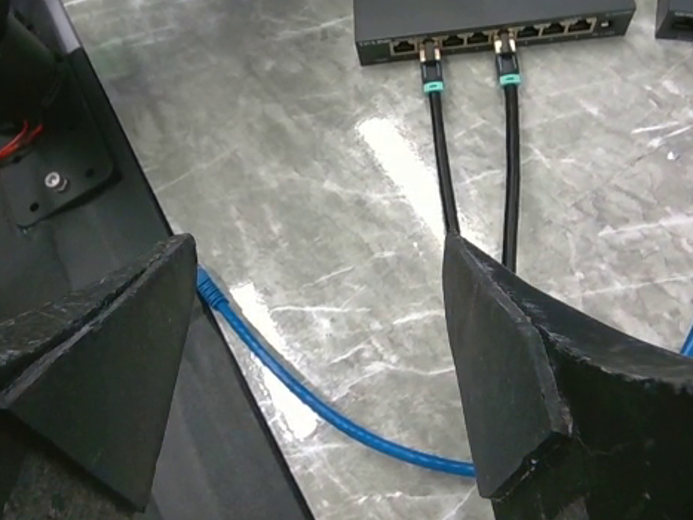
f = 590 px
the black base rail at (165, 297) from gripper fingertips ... 4.1 cm
